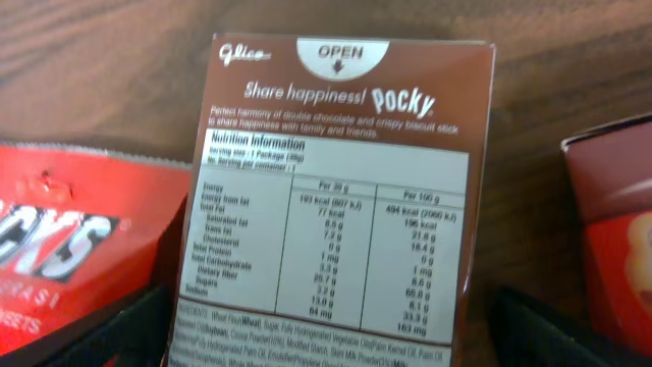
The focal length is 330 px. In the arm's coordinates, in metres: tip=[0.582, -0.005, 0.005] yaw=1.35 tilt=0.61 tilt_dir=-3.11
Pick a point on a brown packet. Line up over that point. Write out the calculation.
Brown packet: at (329, 229)
Spot straight below the gripper: (325, 301)
Offset right in the image ≈ 0.005 m
Offset up in the image ≈ 0.021 m
Image right, in the arm's axes = (cos(yaw), sin(yaw)) = (cos(1.35), sin(1.35)) = (0.219, 0.976)
Image up, in the arm's axes = (-sin(yaw), cos(yaw)) = (-0.976, 0.219)
Move = offset right × image right + offset up × image up = 0.005 × (0.219, 0.976) + 0.021 × (-0.976, 0.219) = (-0.019, 0.009) m
New position = tip + move = (0.582, -0.005) + (-0.019, 0.009) = (0.563, 0.004) m
Distance to move = √((-0.019)² + 0.009²) = 0.021 m
Lined up before moving (within 0.02 m)? 0.021 ≥ 0.02, so no
